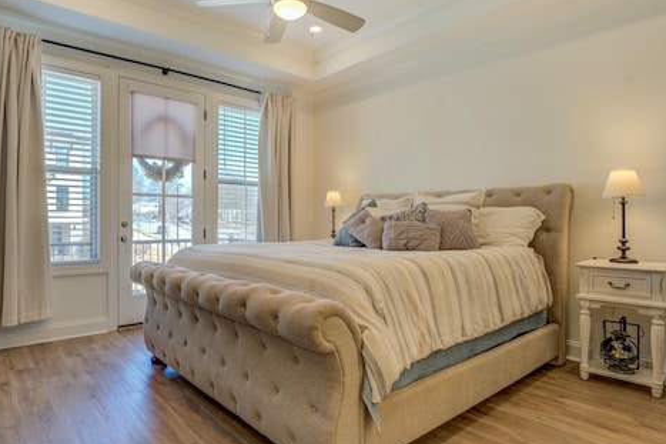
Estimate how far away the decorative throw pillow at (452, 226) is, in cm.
293.2
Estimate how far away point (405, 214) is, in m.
3.04
